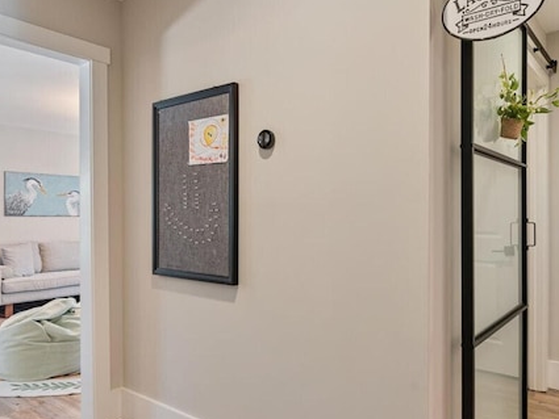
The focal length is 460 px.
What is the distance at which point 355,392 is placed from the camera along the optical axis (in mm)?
1758

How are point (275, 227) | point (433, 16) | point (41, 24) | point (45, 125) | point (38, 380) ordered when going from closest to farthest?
point (433, 16)
point (275, 227)
point (41, 24)
point (38, 380)
point (45, 125)

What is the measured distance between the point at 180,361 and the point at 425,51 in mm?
1916

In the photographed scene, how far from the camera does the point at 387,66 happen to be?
1.70 meters

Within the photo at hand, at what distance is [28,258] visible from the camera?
250 inches

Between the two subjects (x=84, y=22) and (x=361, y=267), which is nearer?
(x=361, y=267)

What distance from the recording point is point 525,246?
7.66 feet

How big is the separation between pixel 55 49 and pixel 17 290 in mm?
4371

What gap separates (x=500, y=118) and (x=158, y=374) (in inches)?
86.6

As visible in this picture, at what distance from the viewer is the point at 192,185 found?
7.79ft

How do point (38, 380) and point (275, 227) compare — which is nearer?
point (275, 227)

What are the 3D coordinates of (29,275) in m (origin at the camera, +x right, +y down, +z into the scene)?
(-3.41, 0.90, 6.28)

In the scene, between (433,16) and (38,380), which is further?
(38,380)

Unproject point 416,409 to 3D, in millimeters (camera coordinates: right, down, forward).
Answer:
(484, 709, 1603)

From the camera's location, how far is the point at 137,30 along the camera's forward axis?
9.05 feet

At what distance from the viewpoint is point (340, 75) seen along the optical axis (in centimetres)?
183

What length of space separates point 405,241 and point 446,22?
29.4 inches

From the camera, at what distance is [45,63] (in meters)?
4.06

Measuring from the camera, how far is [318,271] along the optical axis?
1.87m

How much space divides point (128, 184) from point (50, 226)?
5120mm

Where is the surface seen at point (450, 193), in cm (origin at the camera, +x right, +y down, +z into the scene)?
(66, -6, 177)

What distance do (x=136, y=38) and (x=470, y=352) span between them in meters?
2.44

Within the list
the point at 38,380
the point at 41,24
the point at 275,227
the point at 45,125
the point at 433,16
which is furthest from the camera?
the point at 45,125
